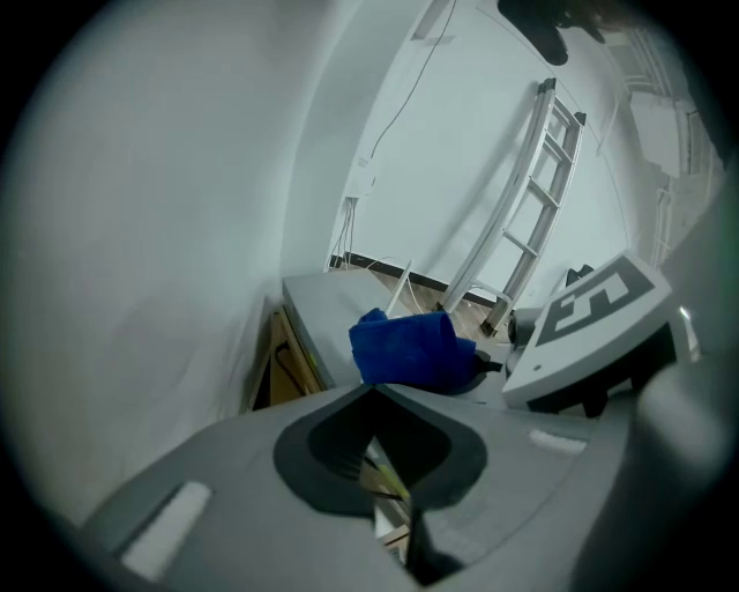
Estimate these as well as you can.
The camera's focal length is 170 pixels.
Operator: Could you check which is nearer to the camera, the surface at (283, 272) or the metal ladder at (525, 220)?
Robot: The surface at (283, 272).
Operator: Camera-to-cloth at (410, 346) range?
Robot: Around 118 mm.
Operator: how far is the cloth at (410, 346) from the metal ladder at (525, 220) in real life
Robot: Around 1669 mm.
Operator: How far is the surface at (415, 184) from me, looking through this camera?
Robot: Around 949 mm.
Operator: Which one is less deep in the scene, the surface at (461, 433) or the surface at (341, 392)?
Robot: The surface at (461, 433).
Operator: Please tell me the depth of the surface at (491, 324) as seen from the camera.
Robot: Around 1166 mm.
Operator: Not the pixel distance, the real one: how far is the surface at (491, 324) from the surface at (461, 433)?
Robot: Around 1431 mm.
